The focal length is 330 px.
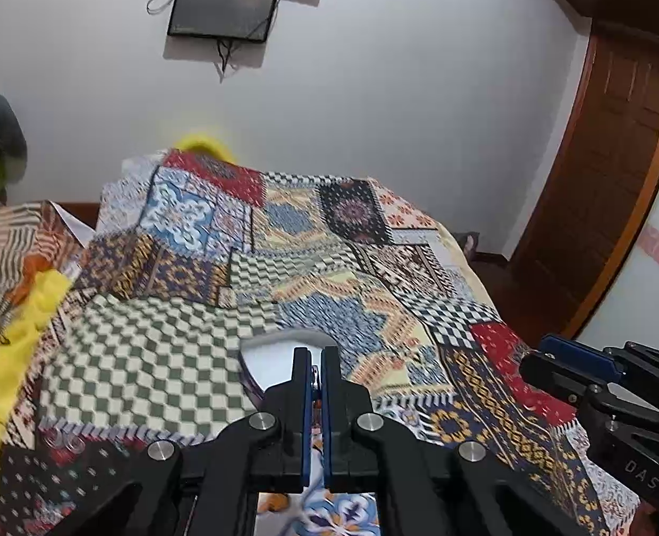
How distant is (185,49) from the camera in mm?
1008

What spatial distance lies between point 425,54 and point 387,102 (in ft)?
1.075

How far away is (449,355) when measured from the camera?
1.193 feet

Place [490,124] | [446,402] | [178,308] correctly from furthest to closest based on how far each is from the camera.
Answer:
[490,124], [178,308], [446,402]

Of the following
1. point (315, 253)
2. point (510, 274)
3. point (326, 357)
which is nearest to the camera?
point (326, 357)

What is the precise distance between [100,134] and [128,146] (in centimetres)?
15.7

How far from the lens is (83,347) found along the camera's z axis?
0.258 metres

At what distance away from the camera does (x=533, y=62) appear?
1.386 m

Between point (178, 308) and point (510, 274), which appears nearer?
point (178, 308)

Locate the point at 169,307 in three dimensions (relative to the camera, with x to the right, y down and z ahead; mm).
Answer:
(-192, 46, 355)

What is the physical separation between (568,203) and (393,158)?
120.9cm

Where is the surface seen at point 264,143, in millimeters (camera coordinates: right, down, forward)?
(-285, -555, 1363)

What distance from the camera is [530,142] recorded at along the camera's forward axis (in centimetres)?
171.4

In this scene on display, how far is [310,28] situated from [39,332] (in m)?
1.389

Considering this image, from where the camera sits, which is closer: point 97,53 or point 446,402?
point 446,402

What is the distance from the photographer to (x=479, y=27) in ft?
4.009

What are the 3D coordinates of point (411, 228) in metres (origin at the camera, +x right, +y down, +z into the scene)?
(0.197, -0.096, 0.765)

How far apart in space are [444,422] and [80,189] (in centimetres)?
164.2

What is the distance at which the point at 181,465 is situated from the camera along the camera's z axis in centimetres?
6.2

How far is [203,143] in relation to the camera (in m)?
1.240

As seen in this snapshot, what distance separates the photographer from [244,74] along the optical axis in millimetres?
1154

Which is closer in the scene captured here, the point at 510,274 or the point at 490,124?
the point at 490,124

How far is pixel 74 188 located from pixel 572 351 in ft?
5.666
